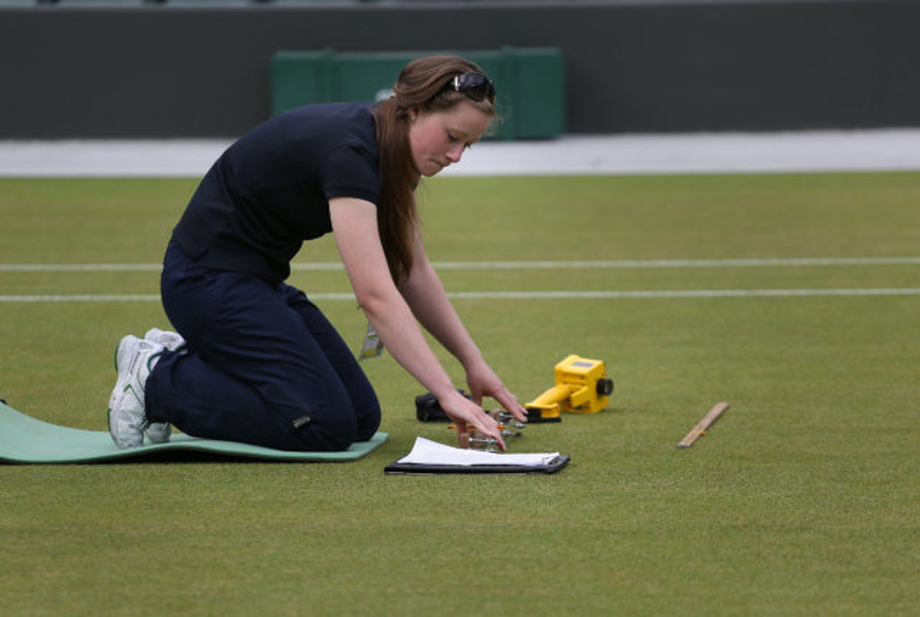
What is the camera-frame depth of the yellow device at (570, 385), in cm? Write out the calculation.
Opposite edges: (524, 406), (607, 405)
Physical span across the line of sight: about 31.2 cm
Apparent span = sqrt((607 - 524)^2 + (406 - 405)^2) = 83 px
Focal length: about 2820 px
Depth = focal length * physical span / apparent span = 2820 * 31.2 / 83 = 1060.0 cm
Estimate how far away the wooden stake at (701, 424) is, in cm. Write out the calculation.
Opposite edges: (725, 401), (680, 448)
Physical span across the line of sight: about 23.3 cm
Apparent span = sqrt((725 - 680)^2 + (448 - 401)^2) = 65 px
Depth = focal length * physical span / apparent span = 2820 * 23.3 / 65 = 1010.9 cm
